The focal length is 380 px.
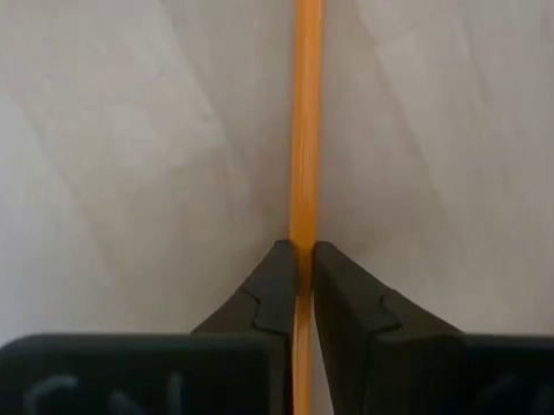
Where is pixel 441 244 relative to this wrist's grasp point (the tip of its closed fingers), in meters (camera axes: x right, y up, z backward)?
(0.043, 0.007, -0.002)

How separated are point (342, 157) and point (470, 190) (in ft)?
0.129

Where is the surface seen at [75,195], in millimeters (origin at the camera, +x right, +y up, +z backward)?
(-57, 3, -102)

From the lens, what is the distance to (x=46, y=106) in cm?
9.9

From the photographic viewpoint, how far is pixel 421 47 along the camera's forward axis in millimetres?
105

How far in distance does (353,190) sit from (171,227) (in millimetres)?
53

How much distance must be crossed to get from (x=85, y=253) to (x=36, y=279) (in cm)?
1.7

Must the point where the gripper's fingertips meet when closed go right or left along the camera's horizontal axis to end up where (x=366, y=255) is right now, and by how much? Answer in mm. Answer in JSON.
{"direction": "right", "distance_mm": 20}

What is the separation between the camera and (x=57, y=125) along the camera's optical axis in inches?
3.91

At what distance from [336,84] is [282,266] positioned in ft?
0.174

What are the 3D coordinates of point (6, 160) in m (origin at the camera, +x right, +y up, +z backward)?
(-0.075, 0.013, -0.099)

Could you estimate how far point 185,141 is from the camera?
10.3cm

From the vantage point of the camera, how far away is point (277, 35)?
10.1cm

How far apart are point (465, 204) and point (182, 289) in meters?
0.086

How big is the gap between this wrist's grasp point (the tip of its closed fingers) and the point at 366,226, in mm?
24

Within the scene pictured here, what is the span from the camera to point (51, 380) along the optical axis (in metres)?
0.033

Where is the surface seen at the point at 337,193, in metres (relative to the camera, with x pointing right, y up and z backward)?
(0.017, 0.004, -0.108)

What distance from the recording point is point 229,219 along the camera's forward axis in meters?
0.106

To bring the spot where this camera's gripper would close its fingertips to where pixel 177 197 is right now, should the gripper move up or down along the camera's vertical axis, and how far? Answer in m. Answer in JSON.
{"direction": "up", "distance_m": 0.021}

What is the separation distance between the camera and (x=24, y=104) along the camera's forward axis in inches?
3.86

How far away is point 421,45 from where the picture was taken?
105 mm
